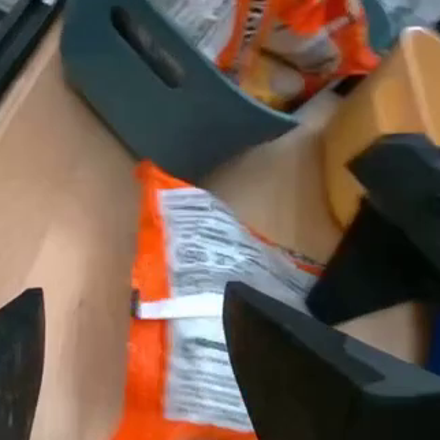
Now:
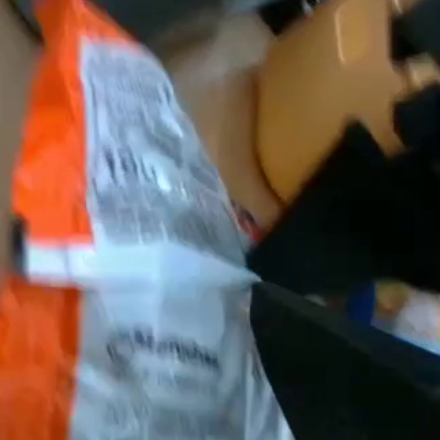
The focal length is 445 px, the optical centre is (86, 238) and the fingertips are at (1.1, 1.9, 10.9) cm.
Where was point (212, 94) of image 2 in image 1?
[286, 158]
